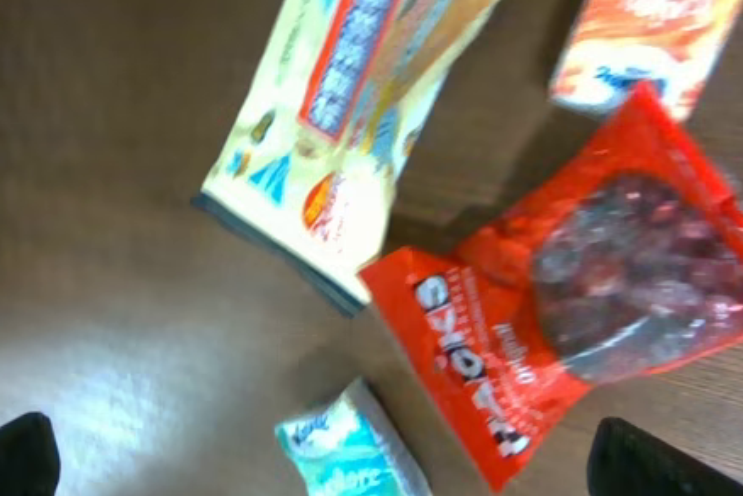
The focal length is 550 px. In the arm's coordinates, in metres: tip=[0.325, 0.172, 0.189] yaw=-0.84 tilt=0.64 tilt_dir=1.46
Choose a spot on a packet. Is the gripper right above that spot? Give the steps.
Packet: at (633, 270)
Spot straight below the gripper: (489, 333)
Offset right in the picture ≈ 0.057 m
Offset up in the picture ≈ 0.029 m
Picture right, in the arm's axes = (cos(yaw), sin(yaw)) = (cos(-0.84), sin(-0.84)) = (0.667, -0.745)
Picture up, in the arm's axes = (-sin(yaw), cos(yaw)) = (0.745, 0.667)
Move = offset right × picture right + offset up × picture up = 0.057 × (0.667, -0.745) + 0.029 × (0.745, 0.667) = (0.060, -0.023) m
New position = tip + move = (0.325, 0.172) + (0.060, -0.023) = (0.385, 0.149) m
Length of the move = √(0.060² + (-0.023)²) = 0.064 m
Lined up (within 0.02 m)? 0.064 ≥ 0.02, so no
